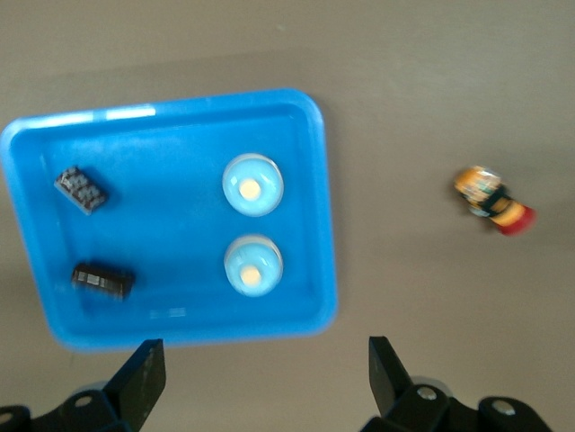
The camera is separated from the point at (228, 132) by 37.3 centimeters.
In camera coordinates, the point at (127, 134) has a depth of 37.5 centimeters.
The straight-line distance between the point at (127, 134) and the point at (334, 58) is 23.5 centimeters.
